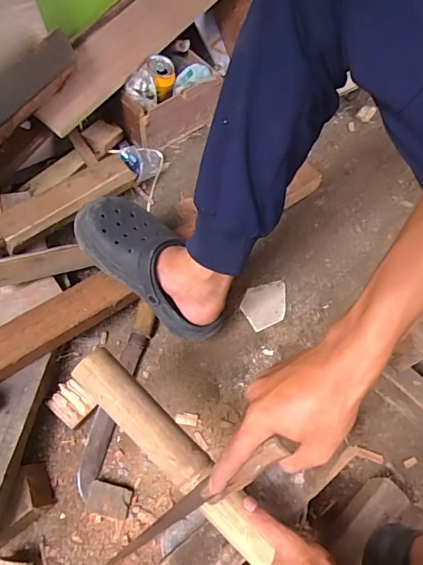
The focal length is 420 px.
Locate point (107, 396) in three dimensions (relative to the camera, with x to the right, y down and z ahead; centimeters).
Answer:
(-11.6, 12.8, 46.1)

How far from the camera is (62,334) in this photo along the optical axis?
61.0 centimetres

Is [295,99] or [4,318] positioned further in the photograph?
[4,318]

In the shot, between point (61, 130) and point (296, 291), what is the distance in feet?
1.642

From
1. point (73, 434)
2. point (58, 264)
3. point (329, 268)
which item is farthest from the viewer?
point (329, 268)

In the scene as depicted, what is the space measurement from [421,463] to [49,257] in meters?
0.659

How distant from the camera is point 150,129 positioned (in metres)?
0.813

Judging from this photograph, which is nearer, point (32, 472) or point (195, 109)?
point (32, 472)

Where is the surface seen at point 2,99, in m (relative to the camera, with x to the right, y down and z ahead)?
(-0.321, -0.279, 0.654)

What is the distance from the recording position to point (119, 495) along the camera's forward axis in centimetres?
56.9

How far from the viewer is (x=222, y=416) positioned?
644 mm

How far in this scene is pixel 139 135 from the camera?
2.748 feet

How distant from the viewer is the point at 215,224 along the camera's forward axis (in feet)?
1.753

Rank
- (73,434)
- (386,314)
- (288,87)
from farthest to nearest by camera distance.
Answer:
(73,434), (288,87), (386,314)

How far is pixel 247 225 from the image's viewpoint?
529mm

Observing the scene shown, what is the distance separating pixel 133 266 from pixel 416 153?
38.0 cm

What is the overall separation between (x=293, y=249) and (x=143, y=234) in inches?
12.04

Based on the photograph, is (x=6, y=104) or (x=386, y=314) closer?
(x=386, y=314)

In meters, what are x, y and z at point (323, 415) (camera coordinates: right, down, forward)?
(0.084, 0.099, 0.309)

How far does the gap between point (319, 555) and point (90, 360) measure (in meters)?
0.314

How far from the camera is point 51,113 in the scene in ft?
2.365

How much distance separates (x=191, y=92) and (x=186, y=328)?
469 mm

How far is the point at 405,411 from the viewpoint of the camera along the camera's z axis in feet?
2.136
